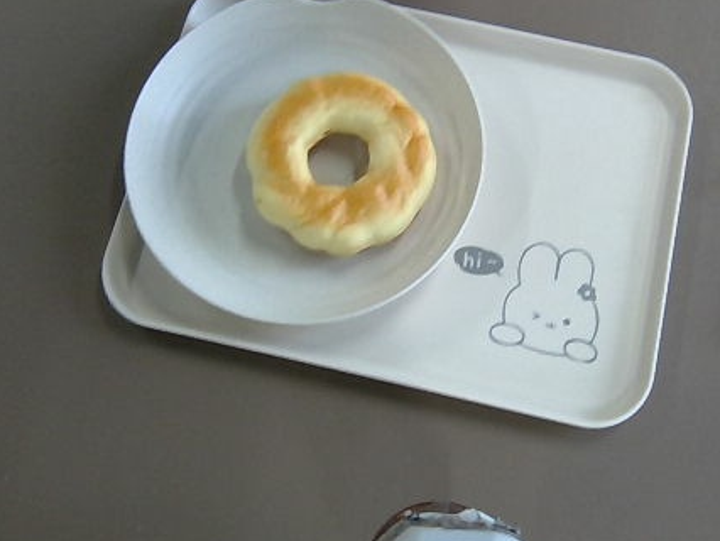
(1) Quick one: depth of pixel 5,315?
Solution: roughly 17.6 in
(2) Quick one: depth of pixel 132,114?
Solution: roughly 18.8 in
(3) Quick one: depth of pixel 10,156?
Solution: roughly 18.6 in
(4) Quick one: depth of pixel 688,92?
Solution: roughly 18.1 in
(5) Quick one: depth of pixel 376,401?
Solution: roughly 16.6 in
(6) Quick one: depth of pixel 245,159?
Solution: roughly 17.2 in
